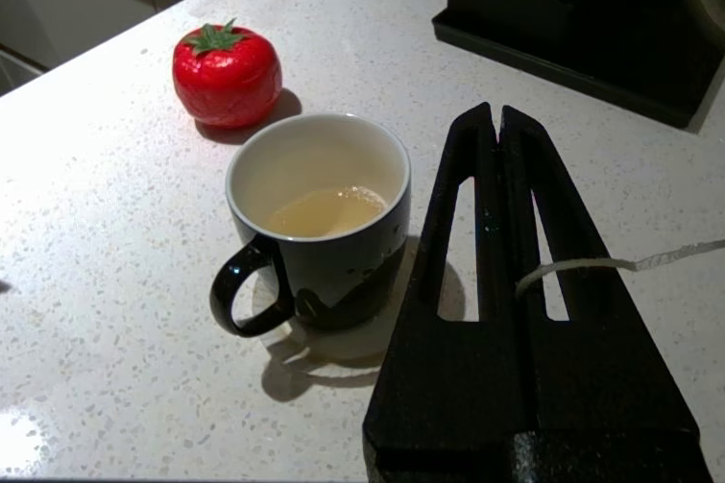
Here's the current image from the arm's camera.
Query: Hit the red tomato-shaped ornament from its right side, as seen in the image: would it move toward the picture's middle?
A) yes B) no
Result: B
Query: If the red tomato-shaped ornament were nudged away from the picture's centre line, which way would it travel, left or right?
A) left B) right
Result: A
